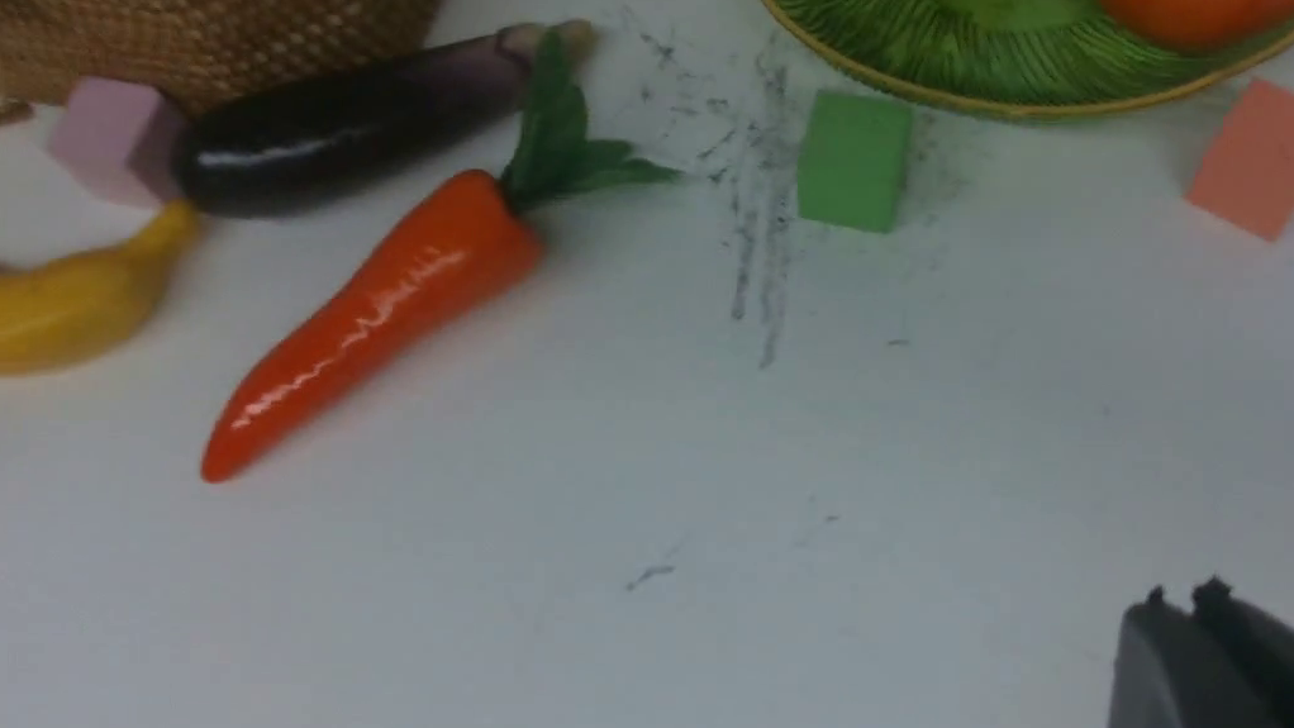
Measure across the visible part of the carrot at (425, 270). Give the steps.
Real size ~ 18.5 cm
Opposite edges: (200, 470), (586, 128)
Size in the image = sqrt((586 - 200)**2 + (470 - 128)**2) = 516 px
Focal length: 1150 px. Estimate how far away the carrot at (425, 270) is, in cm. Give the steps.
Depth = focal length * real size / size in the image = 1150 * 18.5 / 516 = 41.2 cm
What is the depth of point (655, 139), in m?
0.457
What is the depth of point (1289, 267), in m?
0.413
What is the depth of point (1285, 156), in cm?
39.0
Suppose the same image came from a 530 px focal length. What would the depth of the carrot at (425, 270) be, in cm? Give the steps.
Depth = focal length * real size / size in the image = 530 * 18.5 / 516 = 19.0 cm
